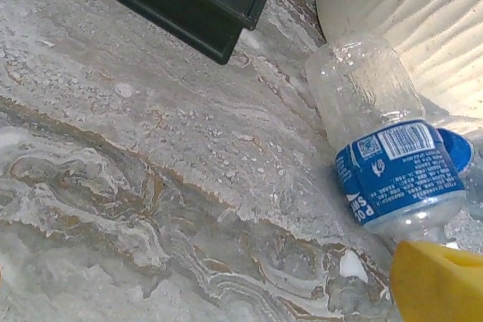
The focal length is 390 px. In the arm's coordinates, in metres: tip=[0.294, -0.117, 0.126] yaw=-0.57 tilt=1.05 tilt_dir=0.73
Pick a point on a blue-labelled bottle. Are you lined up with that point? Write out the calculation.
Blue-labelled bottle: pixel (403, 187)
Going straight down, the gripper lands at: (94, 309)
Error right in the image ≈ 0.155 m
Error up in the image ≈ 0.062 m
Image right, in the arm's axes = (cos(yaw), sin(yaw)) = (cos(-0.57), sin(-0.57)) = (0.842, -0.540)
Image up, in the arm's axes = (-sin(yaw), cos(yaw)) = (0.540, 0.842)
Move = error right · image right + error up · image up = 0.155 · (0.842, -0.540) + 0.062 · (0.540, 0.842) = (0.164, -0.031) m
Target = tip + move = (0.294, -0.117) + (0.164, -0.031) = (0.458, -0.148) m
Distance to move = √(0.164² + (-0.031)²) = 0.167 m
Lined up (within 0.02 m)? 0.167 ≥ 0.02, so no
